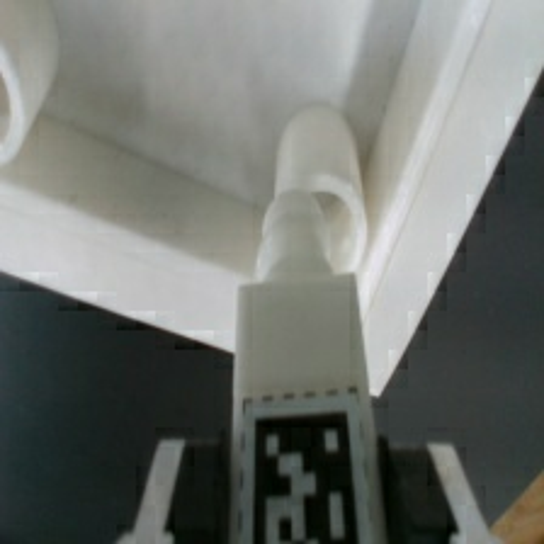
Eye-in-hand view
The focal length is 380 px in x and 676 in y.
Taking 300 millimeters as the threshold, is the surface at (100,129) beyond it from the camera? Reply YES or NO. NO
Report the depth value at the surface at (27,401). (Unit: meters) The camera is 0.228 meters from the surface at (27,401).
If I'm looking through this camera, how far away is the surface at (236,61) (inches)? That's 5.5 inches.
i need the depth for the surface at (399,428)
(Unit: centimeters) Somewhere near 23.5 centimeters.
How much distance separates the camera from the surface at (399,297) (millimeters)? 150 millimeters.
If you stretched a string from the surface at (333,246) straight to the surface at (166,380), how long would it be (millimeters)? Around 117 millimeters.
